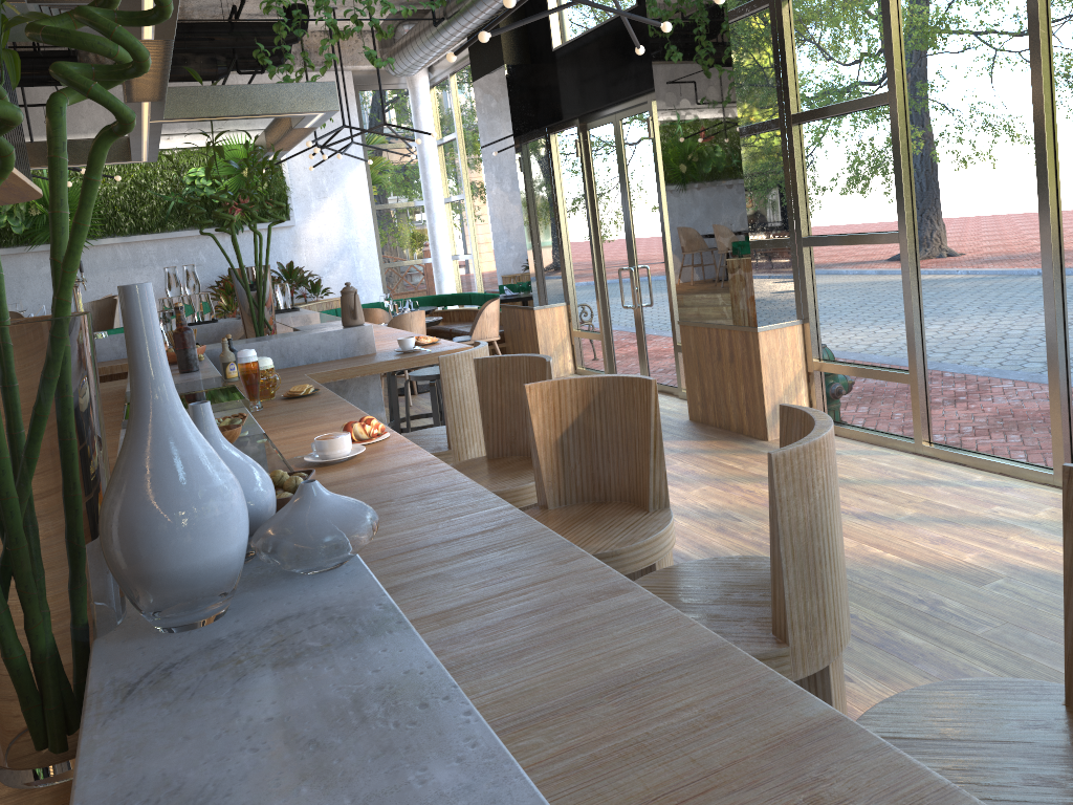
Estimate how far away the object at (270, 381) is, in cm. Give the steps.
Opposite edges: (268, 357), (269, 399)
True size: about 17.0 cm
Size in pixels = sqrt((269 - 268)^2 + (399 - 357)^2) = 42 px
Focal length: about 930 px
Depth = focal length * true size / size in pixels = 930 * 17.0 / 42 = 376.4 cm
